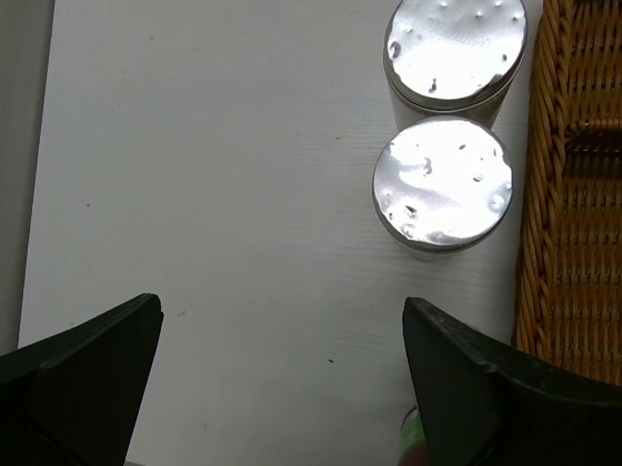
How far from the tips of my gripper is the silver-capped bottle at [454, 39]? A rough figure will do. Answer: 135 millimetres
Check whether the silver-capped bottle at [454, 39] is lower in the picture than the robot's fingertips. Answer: no
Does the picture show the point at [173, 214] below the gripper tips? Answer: no
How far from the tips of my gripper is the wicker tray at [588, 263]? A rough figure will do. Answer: 247 millimetres
